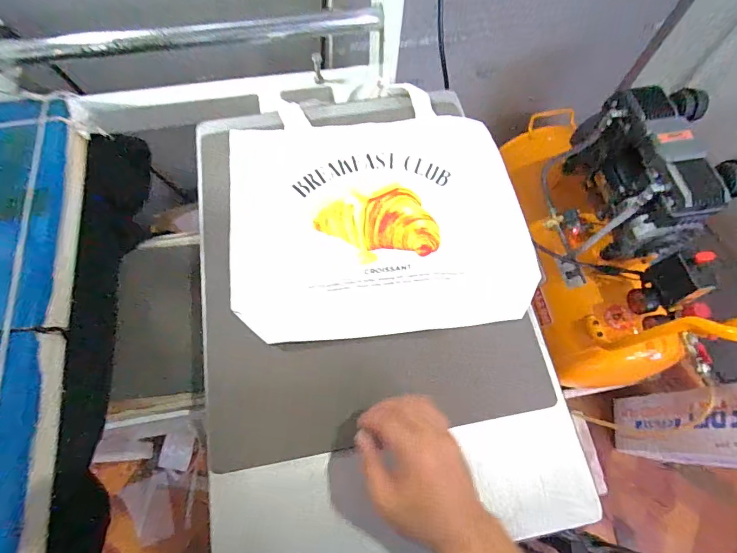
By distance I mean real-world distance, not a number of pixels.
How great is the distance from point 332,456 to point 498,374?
20.8cm

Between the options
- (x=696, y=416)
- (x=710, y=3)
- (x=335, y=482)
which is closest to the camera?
(x=335, y=482)

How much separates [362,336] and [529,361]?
0.196 meters

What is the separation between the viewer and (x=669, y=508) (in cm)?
123.8

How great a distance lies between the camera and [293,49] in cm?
88.1

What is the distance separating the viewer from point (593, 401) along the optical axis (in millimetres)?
1281

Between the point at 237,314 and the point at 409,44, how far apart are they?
722 millimetres

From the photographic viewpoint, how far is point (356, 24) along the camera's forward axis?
633 millimetres

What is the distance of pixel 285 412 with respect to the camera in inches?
18.07

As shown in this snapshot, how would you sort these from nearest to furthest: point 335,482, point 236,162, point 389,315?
point 335,482 < point 389,315 < point 236,162

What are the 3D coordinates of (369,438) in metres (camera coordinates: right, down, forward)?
(0.001, 0.145, 0.364)

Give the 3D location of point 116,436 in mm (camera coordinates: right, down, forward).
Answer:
(-626, 398, 1006)

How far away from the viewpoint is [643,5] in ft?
3.173

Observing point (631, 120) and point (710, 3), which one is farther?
point (710, 3)

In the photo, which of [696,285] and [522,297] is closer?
[522,297]

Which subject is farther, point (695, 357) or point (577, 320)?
point (577, 320)

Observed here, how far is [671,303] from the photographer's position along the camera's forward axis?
0.763 m

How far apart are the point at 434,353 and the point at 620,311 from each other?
59.3 cm

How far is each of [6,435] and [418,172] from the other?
52.9 cm

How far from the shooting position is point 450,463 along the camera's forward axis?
1.105 feet

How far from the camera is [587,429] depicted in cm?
129.4

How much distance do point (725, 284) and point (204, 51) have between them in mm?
1440

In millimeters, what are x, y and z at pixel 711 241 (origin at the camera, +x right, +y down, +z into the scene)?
(971, -99, 1148)
